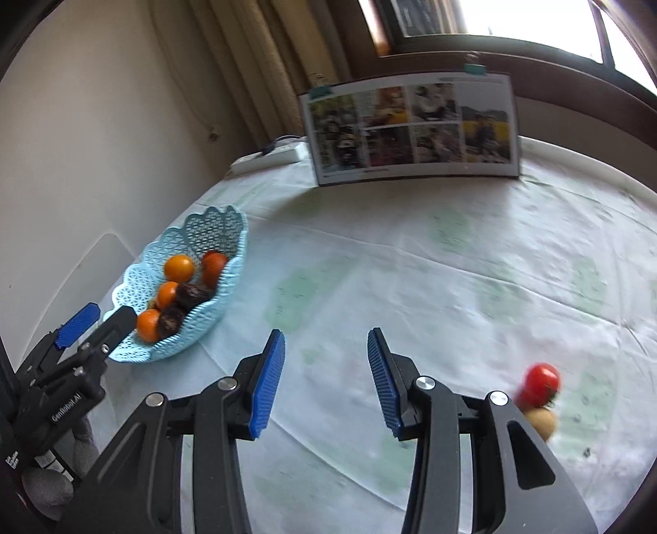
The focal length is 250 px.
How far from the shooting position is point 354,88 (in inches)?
10.49

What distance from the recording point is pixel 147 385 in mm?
199

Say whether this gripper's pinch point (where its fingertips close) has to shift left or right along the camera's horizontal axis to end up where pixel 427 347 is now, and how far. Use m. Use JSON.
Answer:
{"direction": "right", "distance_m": 0.067}

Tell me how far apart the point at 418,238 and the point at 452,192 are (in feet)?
0.31

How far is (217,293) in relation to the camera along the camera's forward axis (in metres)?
0.18

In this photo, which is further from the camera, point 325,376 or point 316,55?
point 316,55

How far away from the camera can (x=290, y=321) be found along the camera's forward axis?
207 millimetres

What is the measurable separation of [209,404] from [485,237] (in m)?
0.24

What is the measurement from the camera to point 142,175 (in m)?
0.59

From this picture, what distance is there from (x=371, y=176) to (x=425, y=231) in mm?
134

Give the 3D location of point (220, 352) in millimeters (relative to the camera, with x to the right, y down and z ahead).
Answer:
(-95, 73, 205)

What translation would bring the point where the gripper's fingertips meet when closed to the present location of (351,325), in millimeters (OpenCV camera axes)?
(18, 5, 58)

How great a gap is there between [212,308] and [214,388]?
4.89 inches

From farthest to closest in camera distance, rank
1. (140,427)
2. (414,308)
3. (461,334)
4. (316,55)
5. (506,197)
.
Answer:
1. (316,55)
2. (506,197)
3. (414,308)
4. (461,334)
5. (140,427)

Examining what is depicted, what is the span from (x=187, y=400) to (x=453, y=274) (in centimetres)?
19.8

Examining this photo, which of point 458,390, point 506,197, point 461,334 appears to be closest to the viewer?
point 458,390

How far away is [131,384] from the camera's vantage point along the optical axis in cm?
20.6

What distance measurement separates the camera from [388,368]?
3.43 inches

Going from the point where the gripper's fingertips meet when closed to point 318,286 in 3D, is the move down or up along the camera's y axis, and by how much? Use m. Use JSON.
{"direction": "up", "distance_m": 0.023}

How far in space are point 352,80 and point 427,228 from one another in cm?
21.9

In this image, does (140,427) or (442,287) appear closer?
(140,427)

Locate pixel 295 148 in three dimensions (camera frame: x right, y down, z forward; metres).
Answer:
(-0.062, -0.242, 0.457)

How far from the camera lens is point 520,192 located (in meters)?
0.23

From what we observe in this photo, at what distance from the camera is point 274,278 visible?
249 millimetres

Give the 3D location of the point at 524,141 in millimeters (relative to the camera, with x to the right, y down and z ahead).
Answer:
(309, -202, 263)

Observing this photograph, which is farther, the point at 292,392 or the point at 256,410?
the point at 292,392

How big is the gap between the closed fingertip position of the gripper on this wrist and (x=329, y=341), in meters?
0.06
